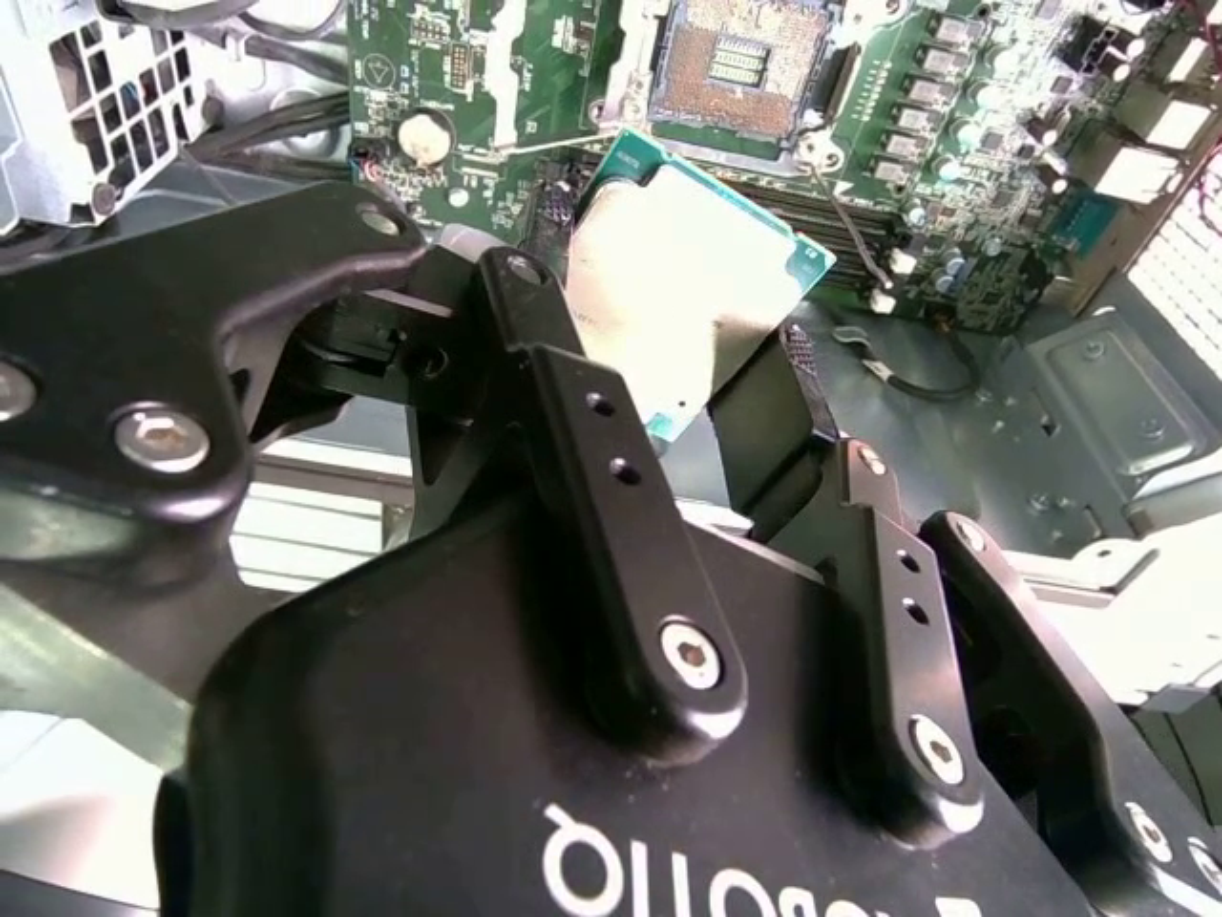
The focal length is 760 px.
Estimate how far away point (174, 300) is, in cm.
7.7
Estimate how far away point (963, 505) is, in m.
0.273
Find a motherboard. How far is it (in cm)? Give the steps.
Position in the image: (978, 134)
Opposite edges: (354, 166), (1179, 166)
Size in the image = 1179 - 354 = 825 px
Physical size ≈ 30.7 cm
Depth = focal length * physical size / size in the image = 760 * 30.7 / 825 = 28.3 cm
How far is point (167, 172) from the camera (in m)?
0.306
